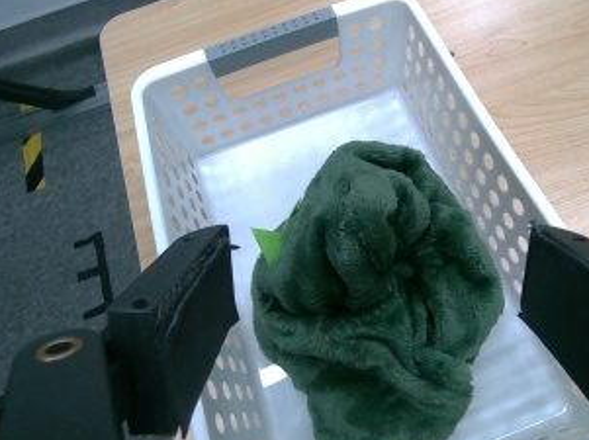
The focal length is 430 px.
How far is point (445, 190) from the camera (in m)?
0.209
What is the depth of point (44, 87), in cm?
120.5
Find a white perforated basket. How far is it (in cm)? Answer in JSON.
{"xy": [169, 130], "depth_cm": 26.5}
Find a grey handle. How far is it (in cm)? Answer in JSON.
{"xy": [274, 42], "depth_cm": 24.9}
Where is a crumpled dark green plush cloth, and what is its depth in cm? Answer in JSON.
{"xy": [380, 294], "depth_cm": 17.3}
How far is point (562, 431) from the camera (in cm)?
20.1
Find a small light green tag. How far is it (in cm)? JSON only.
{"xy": [267, 243], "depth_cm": 19.5}
